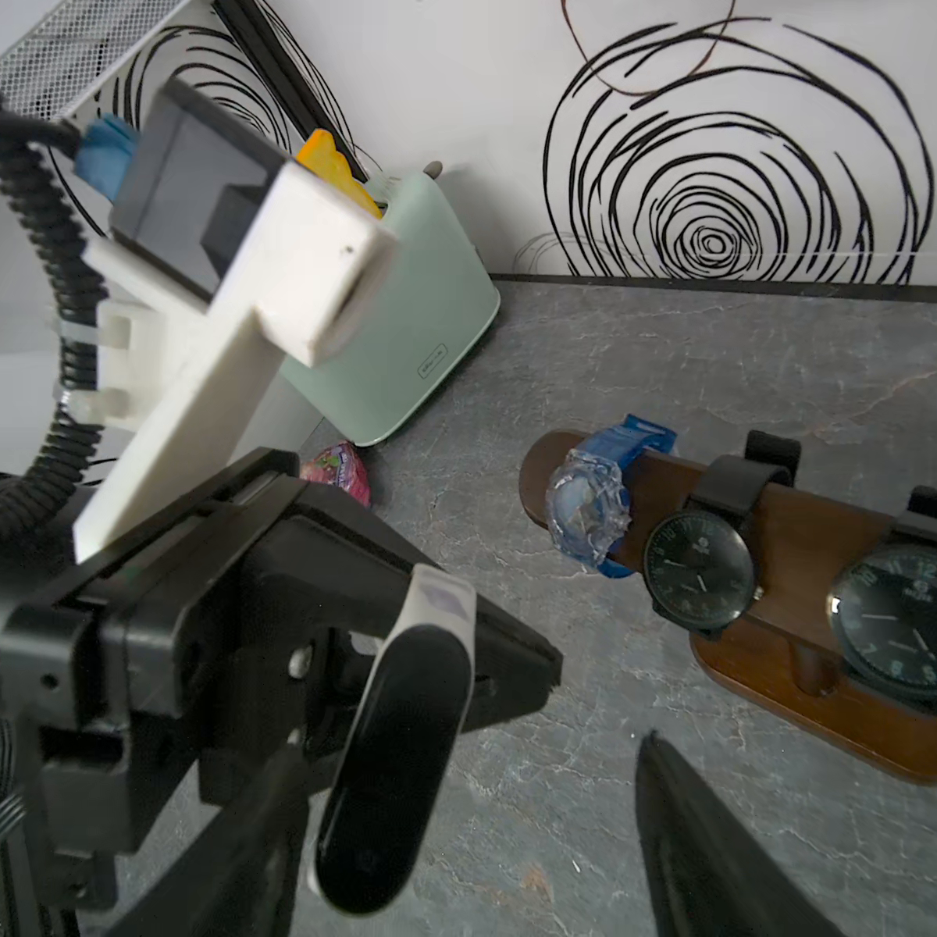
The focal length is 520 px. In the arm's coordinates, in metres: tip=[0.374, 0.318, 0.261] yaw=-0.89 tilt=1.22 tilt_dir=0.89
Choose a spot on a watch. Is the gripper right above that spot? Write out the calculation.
Watch: pixel (395, 746)
Spot straight below the gripper: (717, 880)
Error right in the picture ≈ -0.012 m
Error up in the picture ≈ 0.002 m
Picture right, in the arm's axes = (cos(yaw), sin(yaw)) = (cos(-0.89), sin(-0.89)) = (0.629, -0.777)
Picture up, in the arm's axes = (-sin(yaw), cos(yaw)) = (0.777, 0.629)
Move = error right * picture right + error up * picture up = -0.012 * (0.629, -0.777) + 0.002 * (0.777, 0.629) = (-0.006, 0.011) m
New position = tip + move = (0.374, 0.318) + (-0.006, 0.011) = (0.368, 0.329) m
Length of the move = sqrt((-0.006)^2 + 0.011^2) = 0.013 m
Lined up (within 0.02 m)? 0.013 < 0.02, so yes
